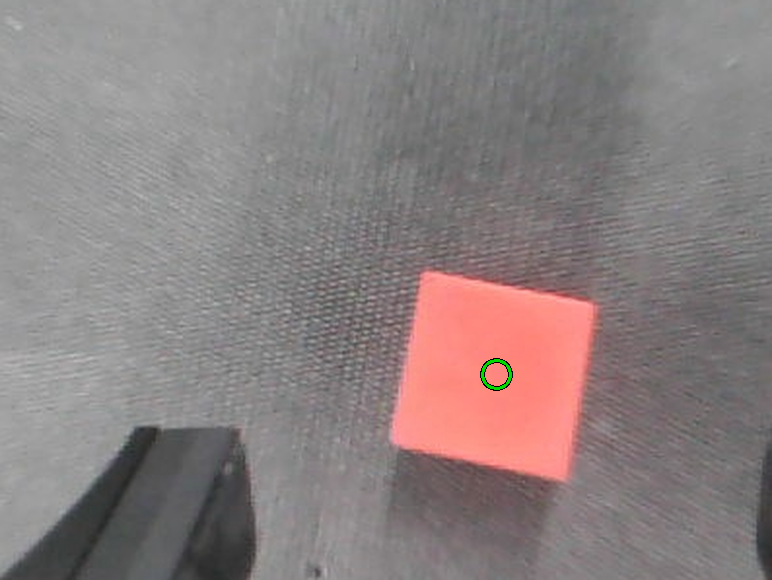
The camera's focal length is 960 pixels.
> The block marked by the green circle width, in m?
0.035 m
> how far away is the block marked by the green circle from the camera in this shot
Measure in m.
0.182 m
